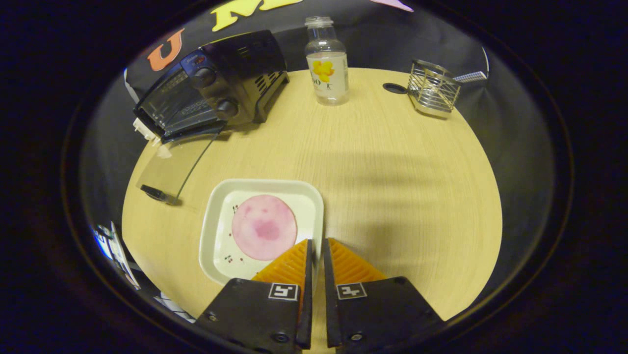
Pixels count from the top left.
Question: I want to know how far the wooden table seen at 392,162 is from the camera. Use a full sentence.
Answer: From the lens, the wooden table seen at 392,162 is about 172 millimeters away.

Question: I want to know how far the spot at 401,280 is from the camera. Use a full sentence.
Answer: From the lens, the spot at 401,280 is about 58 millimeters away.

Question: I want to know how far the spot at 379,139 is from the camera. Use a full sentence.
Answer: From the lens, the spot at 379,139 is about 192 millimeters away.

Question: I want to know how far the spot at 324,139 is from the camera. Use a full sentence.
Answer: From the lens, the spot at 324,139 is about 206 millimeters away.

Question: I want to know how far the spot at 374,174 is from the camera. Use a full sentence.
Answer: From the lens, the spot at 374,174 is about 169 millimeters away.

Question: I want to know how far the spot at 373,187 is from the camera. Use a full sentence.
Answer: From the lens, the spot at 373,187 is about 163 millimeters away.

